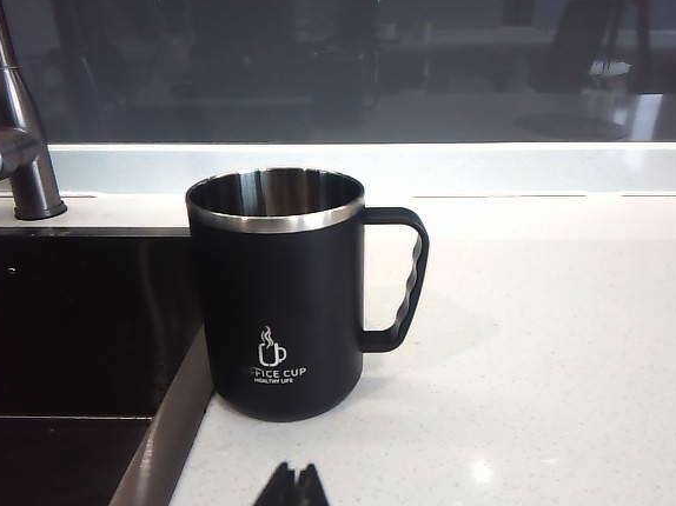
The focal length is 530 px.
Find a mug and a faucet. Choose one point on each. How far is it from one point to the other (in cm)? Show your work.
Mug: at (279, 304), depth ≈ 23.4 cm
Faucet: at (7, 127), depth ≈ 50.3 cm
Difference in the image plane ≈ 32.7 cm
Depth difference = 50.3 − 23.4 = 26.9 cm
Distance = √(difference in the image plane² + depth difference²) = √(32.7² + 26.9²) = 42.3 cm
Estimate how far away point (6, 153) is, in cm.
47.0
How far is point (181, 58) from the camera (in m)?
0.563
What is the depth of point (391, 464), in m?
0.241
